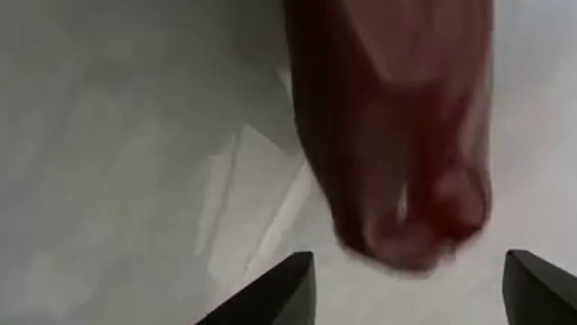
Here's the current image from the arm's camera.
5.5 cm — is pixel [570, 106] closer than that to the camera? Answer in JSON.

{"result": false}

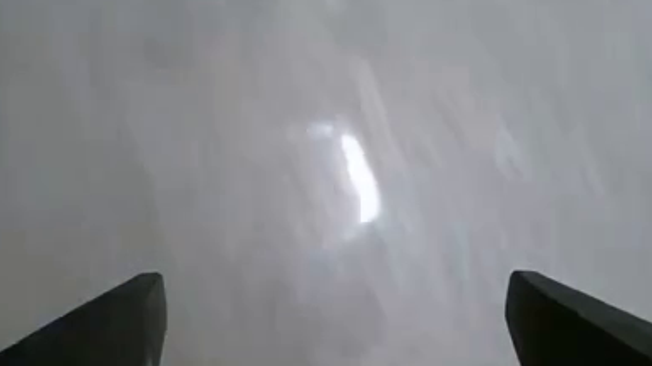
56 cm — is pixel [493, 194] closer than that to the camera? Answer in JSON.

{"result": true}

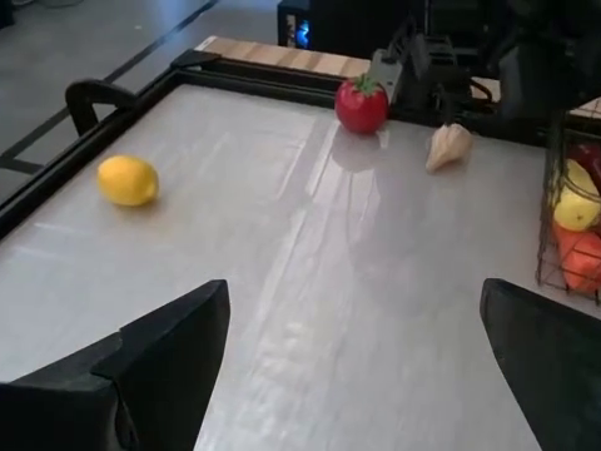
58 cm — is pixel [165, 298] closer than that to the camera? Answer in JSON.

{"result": true}

